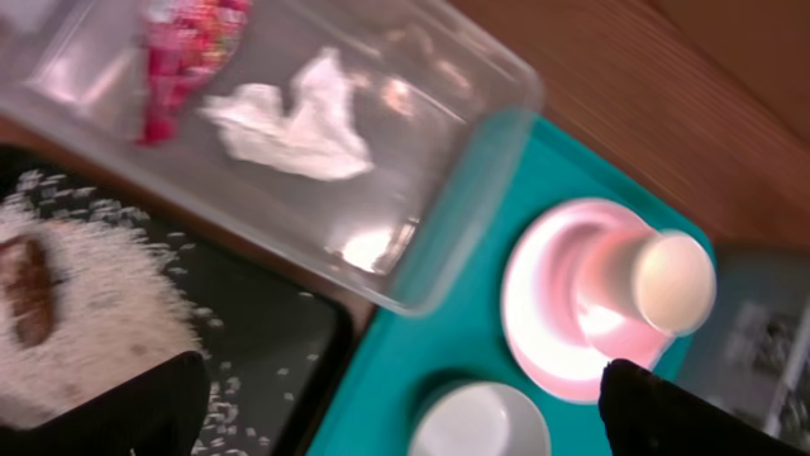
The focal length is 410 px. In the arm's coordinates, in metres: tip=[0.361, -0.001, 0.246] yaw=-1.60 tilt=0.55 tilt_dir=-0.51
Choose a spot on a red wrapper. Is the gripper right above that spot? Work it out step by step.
Red wrapper: pixel (195, 27)
Where the gripper would land: (319, 277)
Error right in the picture ~ -0.091 m
Error up in the picture ~ 0.178 m
Picture right, in the arm's axes = (cos(yaw), sin(yaw)) = (cos(-1.60), sin(-1.60)) = (-0.029, -1.000)
Picture up, in the arm's axes = (-sin(yaw), cos(yaw)) = (1.000, -0.029)
Move = error right * picture right + error up * picture up = -0.091 * (-0.029, -1.000) + 0.178 * (1.000, -0.029) = (0.181, 0.086) m
Target = tip + move = (0.361, -0.001) + (0.181, 0.086) = (0.542, 0.085) m
Distance to move = sqrt(0.181**2 + 0.086**2) = 0.200 m
Lined up (within 0.02 m)? 0.200 >= 0.02, so no
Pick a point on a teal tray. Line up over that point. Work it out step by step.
Teal tray: pixel (425, 352)
Where the gripper would land: (319, 277)
Error right in the picture ~ 0.092 m
Error up in the picture ~ -0.066 m
Picture right, in the arm's axes = (cos(yaw), sin(yaw)) = (cos(-1.60), sin(-1.60)) = (-0.029, -1.000)
Picture up, in the arm's axes = (-sin(yaw), cos(yaw)) = (1.000, -0.029)
Move = error right * picture right + error up * picture up = 0.092 * (-0.029, -1.000) + (-0.066) * (1.000, -0.029) = (-0.069, -0.090) m
Target = tip + move = (0.361, -0.001) + (-0.069, -0.090) = (0.292, -0.091) m
Distance to move = sqrt((-0.069)**2 + (-0.090)**2) = 0.113 m
Lined up already (within 0.02 m)? 0.113 >= 0.02, so no
